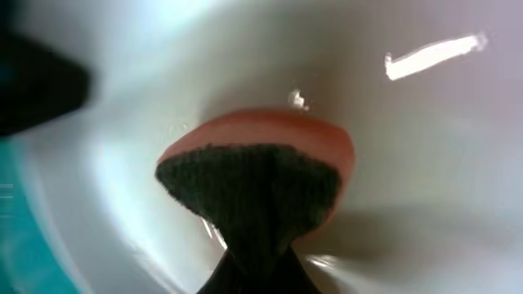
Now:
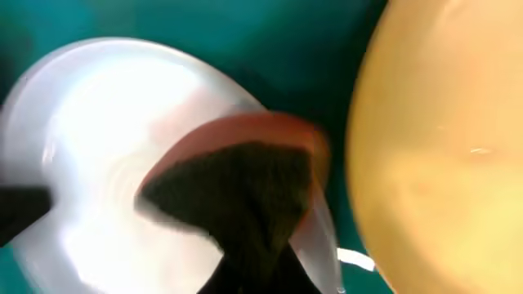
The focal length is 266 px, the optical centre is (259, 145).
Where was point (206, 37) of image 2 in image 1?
out of view
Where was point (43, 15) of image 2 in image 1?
out of view
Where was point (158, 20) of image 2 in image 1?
out of view
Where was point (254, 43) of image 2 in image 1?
out of view
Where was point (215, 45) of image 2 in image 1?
out of view
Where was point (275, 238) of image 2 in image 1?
on the gripper
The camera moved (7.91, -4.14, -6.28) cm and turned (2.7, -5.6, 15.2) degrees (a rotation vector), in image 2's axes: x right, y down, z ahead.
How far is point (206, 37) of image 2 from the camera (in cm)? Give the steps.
In image 1: out of view, so can't triangulate
Estimated depth ≈ 11.4 cm
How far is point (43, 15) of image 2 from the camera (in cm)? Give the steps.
In image 1: out of view, so can't triangulate
Estimated depth ≈ 13.5 cm
